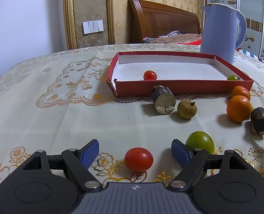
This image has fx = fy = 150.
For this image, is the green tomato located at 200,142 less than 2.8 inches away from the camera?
no
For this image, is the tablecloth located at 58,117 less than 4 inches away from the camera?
no
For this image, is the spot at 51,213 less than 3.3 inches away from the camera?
yes
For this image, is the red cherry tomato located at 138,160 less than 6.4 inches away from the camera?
yes
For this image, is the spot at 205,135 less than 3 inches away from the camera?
no
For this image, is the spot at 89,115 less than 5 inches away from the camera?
no
